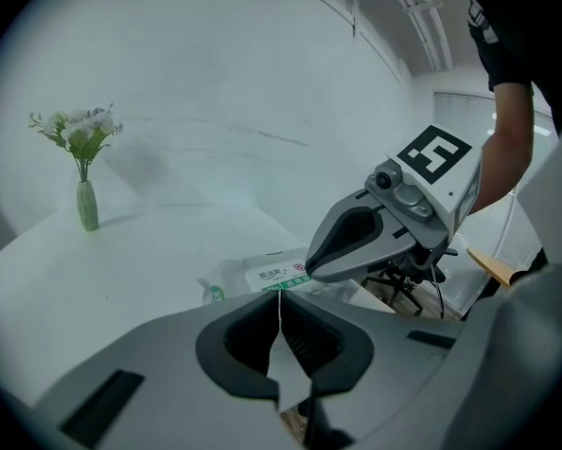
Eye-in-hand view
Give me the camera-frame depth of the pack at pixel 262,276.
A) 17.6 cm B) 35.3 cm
A
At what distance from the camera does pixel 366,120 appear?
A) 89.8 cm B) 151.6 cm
A
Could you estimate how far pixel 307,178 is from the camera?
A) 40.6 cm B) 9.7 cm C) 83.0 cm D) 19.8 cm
C
